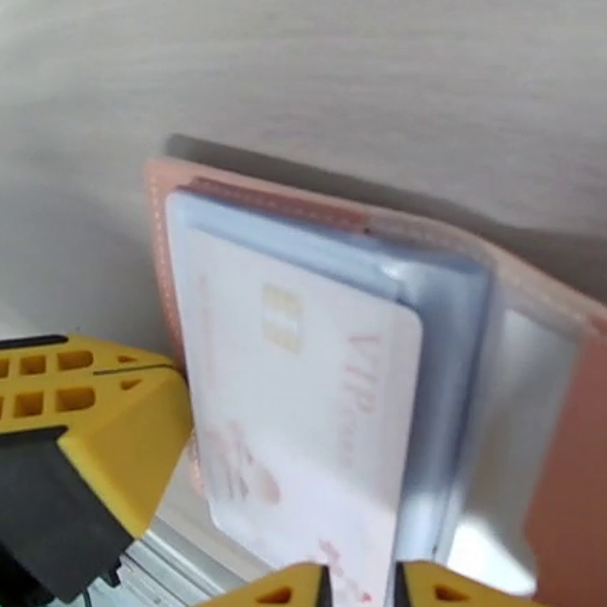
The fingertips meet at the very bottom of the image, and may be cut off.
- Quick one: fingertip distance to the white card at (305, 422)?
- I'd put it at 36 millimeters.
